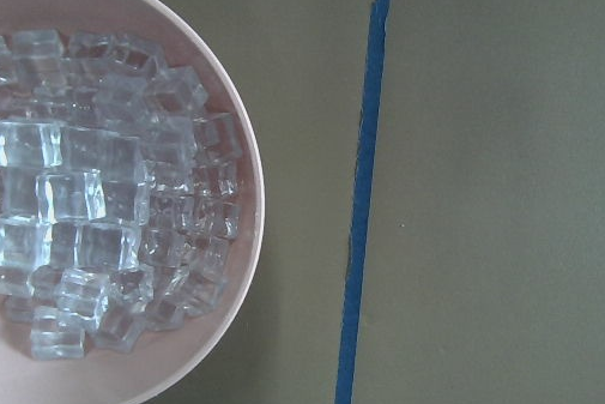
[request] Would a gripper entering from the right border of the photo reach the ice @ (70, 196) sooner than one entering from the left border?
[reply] No
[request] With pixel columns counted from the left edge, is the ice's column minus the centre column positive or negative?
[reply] Negative
